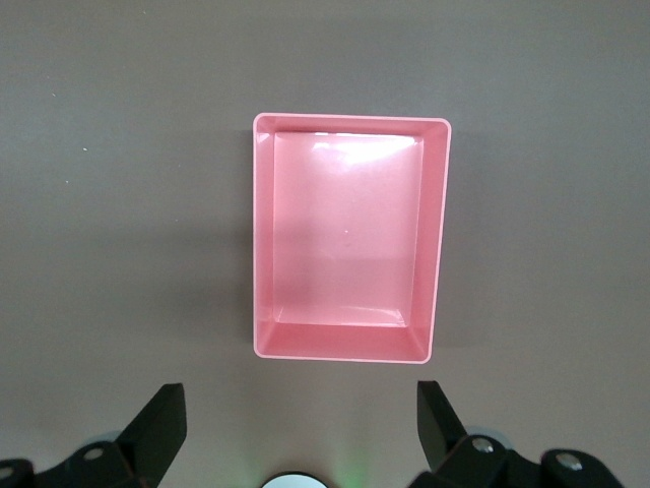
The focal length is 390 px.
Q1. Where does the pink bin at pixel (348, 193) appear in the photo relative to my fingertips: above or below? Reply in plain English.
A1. In the photo, the pink bin at pixel (348, 193) is above the fingertips.

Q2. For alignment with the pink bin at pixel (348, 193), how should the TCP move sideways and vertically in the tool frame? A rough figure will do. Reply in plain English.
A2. It needs 5 centimetres to the right and 9 centimetres up.

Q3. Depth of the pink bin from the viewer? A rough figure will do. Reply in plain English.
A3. 59 centimetres from the camera.

